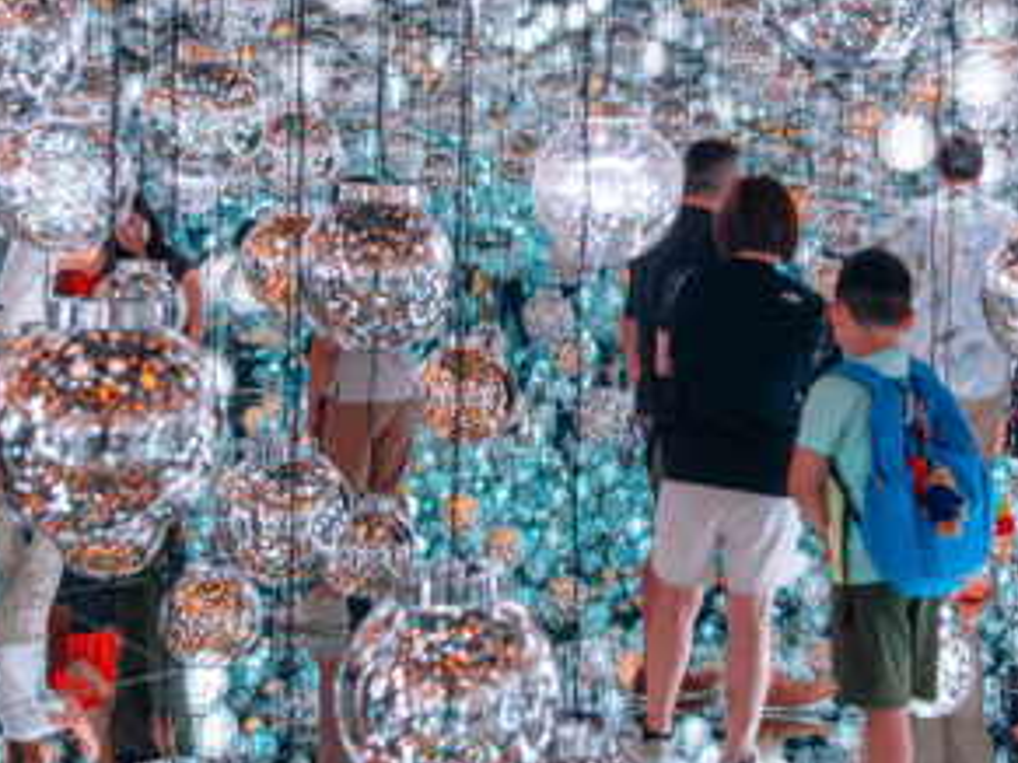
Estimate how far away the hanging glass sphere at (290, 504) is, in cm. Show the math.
Endpoints: (280, 437), (280, 590)
Physical span ~ 25.6 cm
Apparent span = 590 - 437 = 153 px
Focal length ~ 1550 px
Distance from the camera = focal length * physical span / apparent span = 1550 * 25.6 / 153 = 259.3 cm
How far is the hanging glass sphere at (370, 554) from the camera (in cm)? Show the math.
Endpoints: (370, 494), (370, 600)
Physical span ~ 20.0 cm
Apparent span = 600 - 494 = 106 px
Distance from the camera = focal length * physical span / apparent span = 1550 * 20.0 / 106 = 292.5 cm
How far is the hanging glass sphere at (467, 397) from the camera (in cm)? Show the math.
Endpoints: (468, 337), (467, 443)
Physical span ~ 20.2 cm
Apparent span = sqrt((468 - 467)**2 + (443 - 337)**2) = 106 px
Distance from the camera = focal length * physical span / apparent span = 1550 * 20.2 / 106 = 295.4 cm
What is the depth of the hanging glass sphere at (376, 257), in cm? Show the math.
Endpoints: (376, 184), (376, 350)
Physical span ~ 23.1 cm
Apparent span = 350 - 184 = 166 px
Distance from the camera = focal length * physical span / apparent span = 1550 * 23.1 / 166 = 215.7 cm
